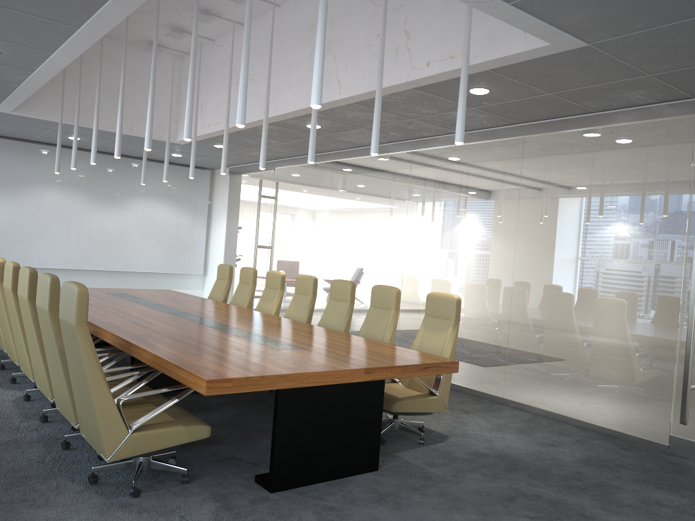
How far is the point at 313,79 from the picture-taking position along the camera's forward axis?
3739mm

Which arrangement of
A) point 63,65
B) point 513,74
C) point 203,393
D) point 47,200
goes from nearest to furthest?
point 203,393, point 513,74, point 63,65, point 47,200

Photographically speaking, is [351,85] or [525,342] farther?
[525,342]

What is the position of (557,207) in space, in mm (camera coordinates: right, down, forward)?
(2462, -616, 7053)

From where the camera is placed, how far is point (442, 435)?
5990 mm

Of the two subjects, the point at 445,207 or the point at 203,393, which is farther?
the point at 445,207

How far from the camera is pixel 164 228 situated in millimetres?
13744

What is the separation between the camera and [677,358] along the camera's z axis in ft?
19.5

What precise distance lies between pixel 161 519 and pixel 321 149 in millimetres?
7642

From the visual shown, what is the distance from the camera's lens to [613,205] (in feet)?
21.4

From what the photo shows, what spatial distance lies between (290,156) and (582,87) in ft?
21.7

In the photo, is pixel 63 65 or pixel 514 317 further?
pixel 514 317

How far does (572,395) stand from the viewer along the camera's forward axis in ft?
22.2

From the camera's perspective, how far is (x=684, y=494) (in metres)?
4.84

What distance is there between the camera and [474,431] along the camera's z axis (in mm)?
6193

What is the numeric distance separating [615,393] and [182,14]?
7566 mm

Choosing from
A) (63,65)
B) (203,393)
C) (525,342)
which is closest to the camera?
(203,393)

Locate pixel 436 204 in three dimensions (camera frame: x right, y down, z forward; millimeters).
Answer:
(1266, -800, 8605)

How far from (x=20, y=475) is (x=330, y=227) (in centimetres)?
698

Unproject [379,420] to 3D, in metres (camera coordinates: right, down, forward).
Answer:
(0.25, 1.28, 4.83)

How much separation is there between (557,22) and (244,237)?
9581 mm

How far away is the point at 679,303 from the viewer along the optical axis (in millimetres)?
5929

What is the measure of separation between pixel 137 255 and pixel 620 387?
10427 mm
